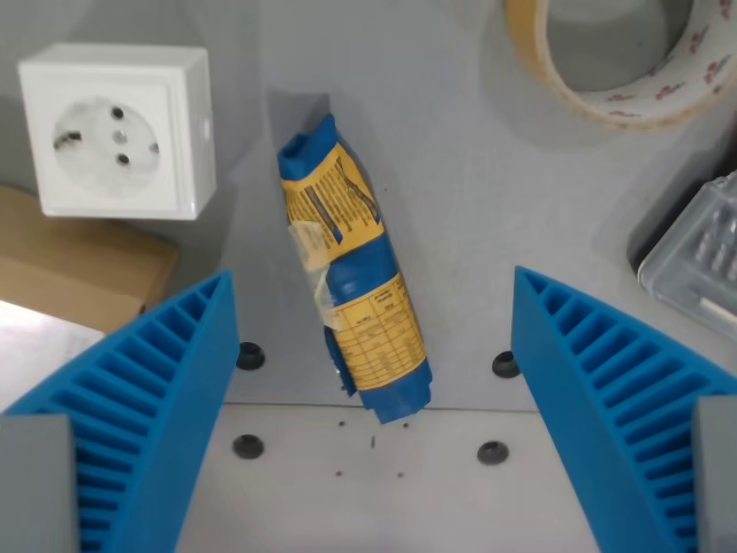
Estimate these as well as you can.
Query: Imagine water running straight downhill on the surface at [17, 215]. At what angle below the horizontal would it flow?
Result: Around 86 degrees.
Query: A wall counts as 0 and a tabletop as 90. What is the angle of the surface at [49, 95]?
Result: Around 89 degrees.
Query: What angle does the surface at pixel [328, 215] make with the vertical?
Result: Around 62 degrees.
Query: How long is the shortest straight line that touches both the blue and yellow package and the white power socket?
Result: Around 1.2 inches.
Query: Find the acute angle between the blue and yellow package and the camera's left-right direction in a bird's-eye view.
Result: Around 72 degrees.
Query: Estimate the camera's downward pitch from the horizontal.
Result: Around 64 degrees.
